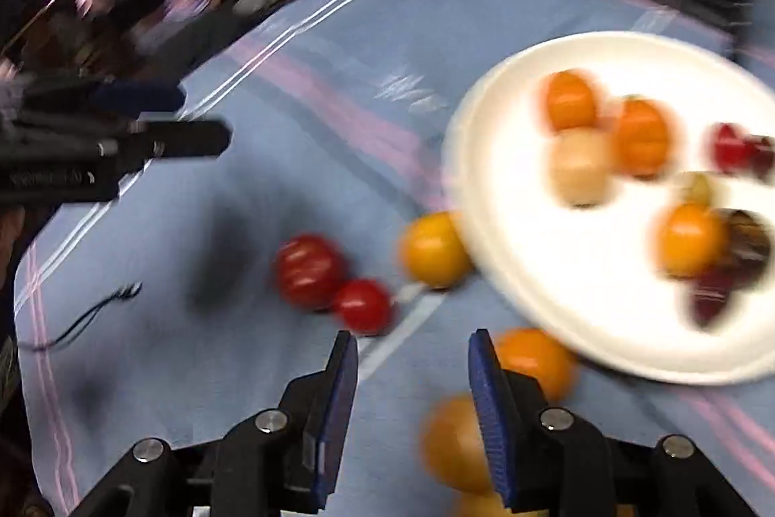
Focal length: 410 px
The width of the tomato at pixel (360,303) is 29mm.
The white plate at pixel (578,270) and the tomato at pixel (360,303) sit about 114mm from each other.
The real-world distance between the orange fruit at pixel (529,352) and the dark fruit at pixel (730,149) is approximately 183mm.
